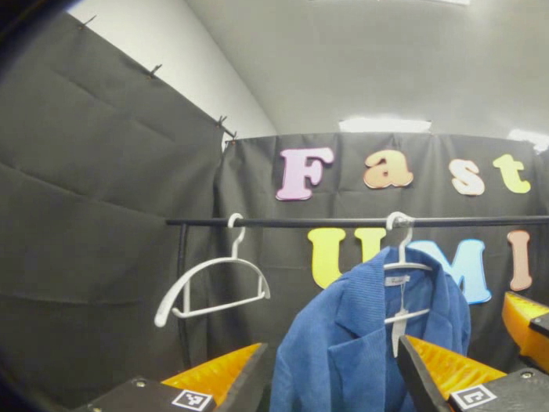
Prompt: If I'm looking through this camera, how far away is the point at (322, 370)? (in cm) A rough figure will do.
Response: 25 centimetres

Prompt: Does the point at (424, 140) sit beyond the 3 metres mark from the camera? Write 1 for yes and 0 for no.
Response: 0

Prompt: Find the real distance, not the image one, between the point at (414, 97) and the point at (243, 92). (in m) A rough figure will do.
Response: 1.77 metres

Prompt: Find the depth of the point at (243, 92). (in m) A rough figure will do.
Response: 2.36 metres

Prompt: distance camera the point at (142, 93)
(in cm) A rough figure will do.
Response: 96 centimetres

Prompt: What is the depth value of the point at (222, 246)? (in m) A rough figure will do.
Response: 1.19 metres

